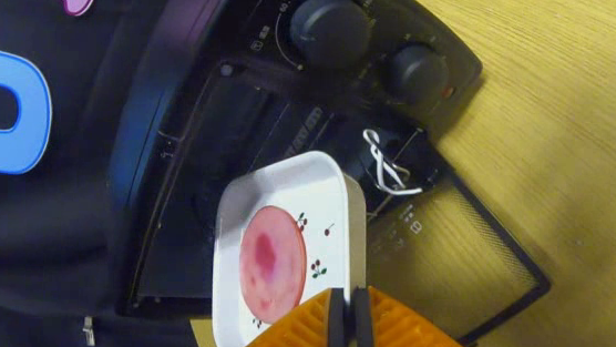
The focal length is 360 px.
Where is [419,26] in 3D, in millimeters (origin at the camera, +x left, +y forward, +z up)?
(-58, 172, 90)

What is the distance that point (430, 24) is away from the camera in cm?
17.5

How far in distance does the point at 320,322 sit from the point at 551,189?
17.4 cm

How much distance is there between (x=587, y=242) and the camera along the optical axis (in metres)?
0.17

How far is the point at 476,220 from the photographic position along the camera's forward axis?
9.24 inches

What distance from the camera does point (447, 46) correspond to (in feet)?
0.62

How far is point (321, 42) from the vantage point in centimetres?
14.7

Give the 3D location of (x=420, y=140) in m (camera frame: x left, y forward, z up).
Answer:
(-0.073, 0.228, 0.024)

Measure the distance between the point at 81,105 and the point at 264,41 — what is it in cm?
65.6

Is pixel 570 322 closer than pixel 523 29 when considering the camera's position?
Yes

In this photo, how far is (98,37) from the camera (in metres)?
0.56

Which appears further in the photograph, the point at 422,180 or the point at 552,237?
the point at 422,180

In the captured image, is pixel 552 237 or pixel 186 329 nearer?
pixel 552 237

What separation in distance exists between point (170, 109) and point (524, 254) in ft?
0.76

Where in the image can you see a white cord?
[385, 170]

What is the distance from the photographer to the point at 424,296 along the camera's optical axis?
259mm

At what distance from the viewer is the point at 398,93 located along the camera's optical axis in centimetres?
19.3

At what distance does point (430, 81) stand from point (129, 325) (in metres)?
1.02

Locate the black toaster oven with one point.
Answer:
[256,98]

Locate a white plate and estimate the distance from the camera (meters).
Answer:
(300, 197), 0.201 meters
